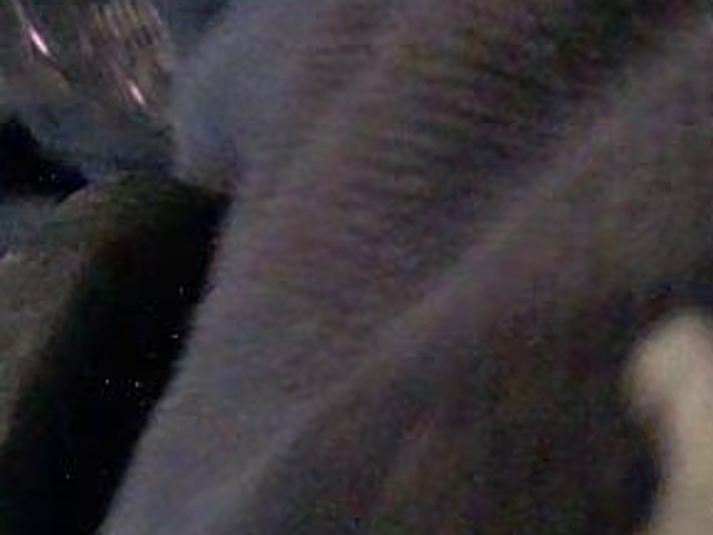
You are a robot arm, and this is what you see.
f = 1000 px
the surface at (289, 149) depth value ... 6.5 centimeters
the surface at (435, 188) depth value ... 5.7 centimeters
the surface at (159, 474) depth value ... 6.1 centimeters
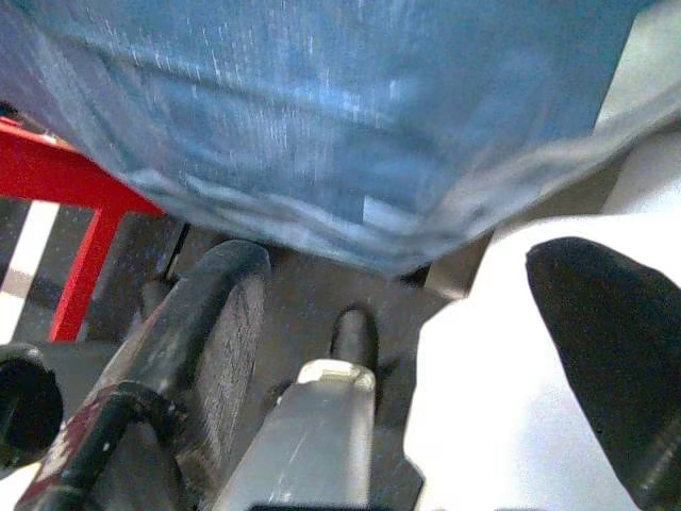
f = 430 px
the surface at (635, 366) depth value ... 7.0 centimeters
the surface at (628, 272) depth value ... 7.6 centimeters
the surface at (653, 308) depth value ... 6.7 centimeters
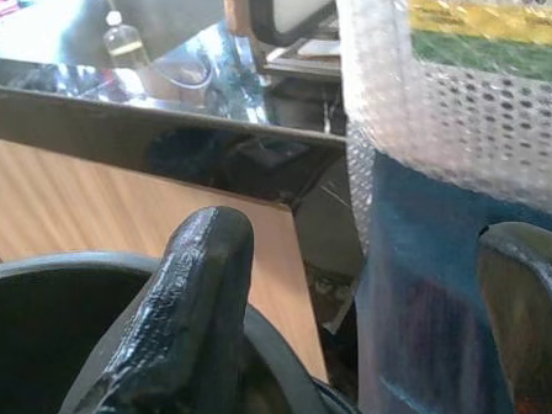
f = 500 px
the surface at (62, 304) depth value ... 25.3 centimeters
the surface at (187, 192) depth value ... 61.0 centimeters
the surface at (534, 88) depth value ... 17.9 centimeters
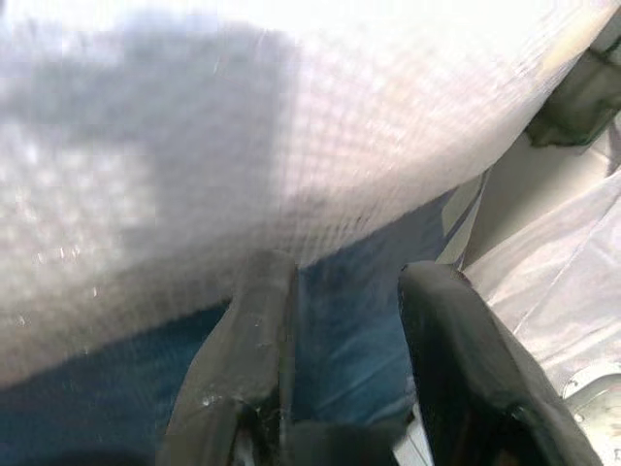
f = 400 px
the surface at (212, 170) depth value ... 14.0 centimeters
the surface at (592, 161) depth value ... 39.9 centimeters
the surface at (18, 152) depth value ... 10.1 centimeters
